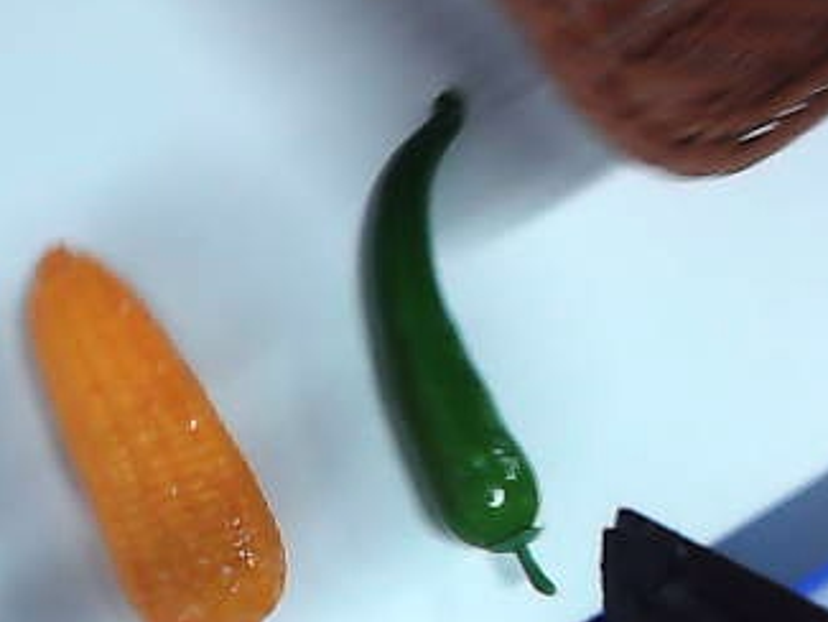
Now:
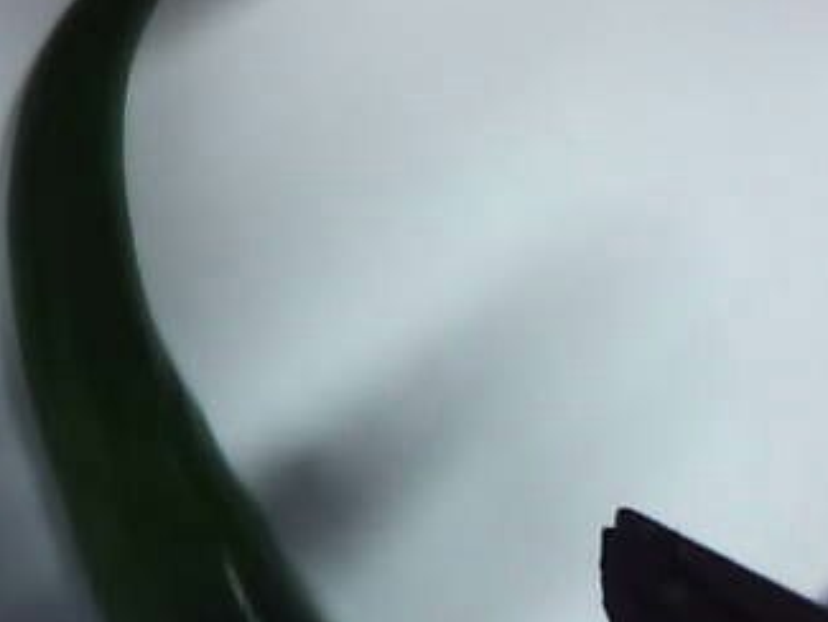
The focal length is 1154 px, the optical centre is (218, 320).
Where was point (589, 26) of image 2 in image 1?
[687, 198]
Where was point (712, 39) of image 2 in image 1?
[757, 212]
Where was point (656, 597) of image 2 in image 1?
on the gripper
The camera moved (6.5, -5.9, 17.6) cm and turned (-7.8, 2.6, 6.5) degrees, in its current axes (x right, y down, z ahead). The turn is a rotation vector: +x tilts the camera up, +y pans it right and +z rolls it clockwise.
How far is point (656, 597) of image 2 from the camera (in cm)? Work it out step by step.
In image 1: it moves with the camera, so can't triangulate
Depth ≈ 11.8 cm
